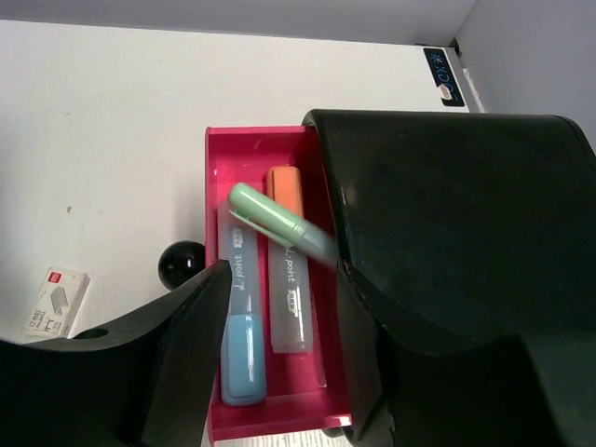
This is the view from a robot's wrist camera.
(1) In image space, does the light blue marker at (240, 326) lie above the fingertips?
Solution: no
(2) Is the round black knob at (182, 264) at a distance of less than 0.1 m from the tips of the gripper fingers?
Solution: yes
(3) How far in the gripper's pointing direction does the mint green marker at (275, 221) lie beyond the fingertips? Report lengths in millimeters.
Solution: 46
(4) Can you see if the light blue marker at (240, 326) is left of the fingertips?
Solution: yes
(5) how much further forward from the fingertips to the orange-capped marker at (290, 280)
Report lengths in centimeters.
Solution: 2.6
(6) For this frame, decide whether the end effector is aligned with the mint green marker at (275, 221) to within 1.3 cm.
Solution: no
